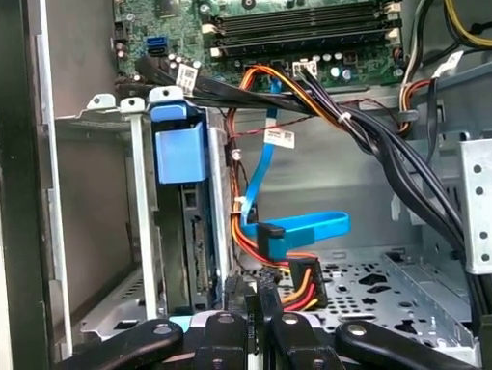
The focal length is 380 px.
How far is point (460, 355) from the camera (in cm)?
16.6
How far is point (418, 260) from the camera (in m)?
0.316
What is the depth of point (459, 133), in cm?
23.9
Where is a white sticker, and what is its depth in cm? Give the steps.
Pixel: (278, 137)
Edge pixels: (265, 134), (295, 140)
Size in pixels = sqrt((295 - 265)^2 + (140 - 134)^2) = 31 px
Real size: about 2.4 cm
Depth = focal length * real size / size in pixels = 380 * 2.4 / 31 = 29.4 cm
